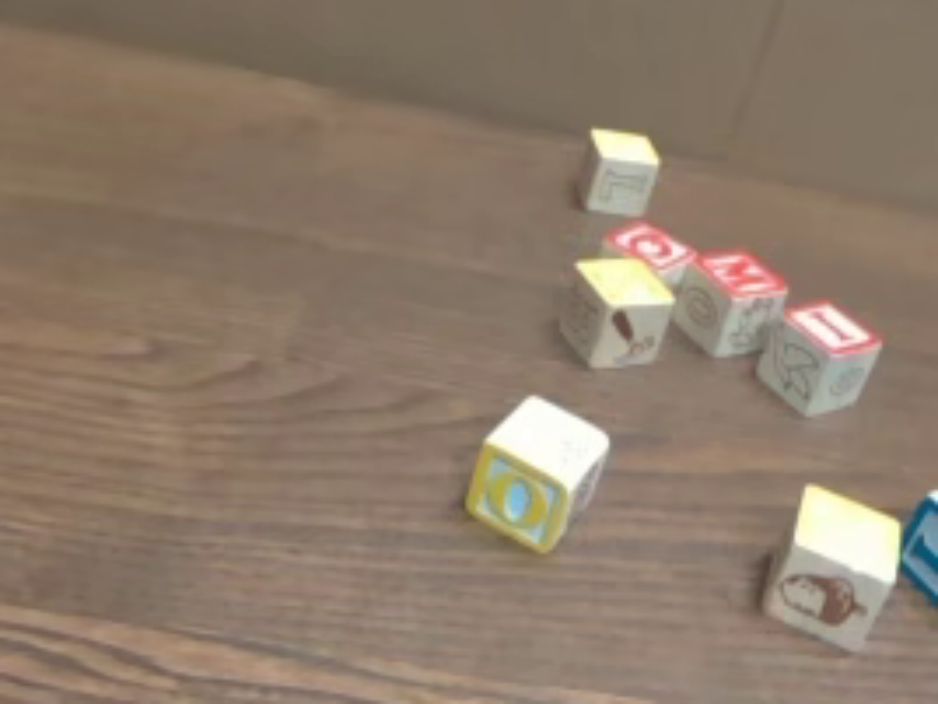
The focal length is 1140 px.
Tell me the width of the pale cream wooden cube seen at 834,576 in the real world. Reply in plain English.
The estimated width of the pale cream wooden cube seen at 834,576 is 1.2 inches.
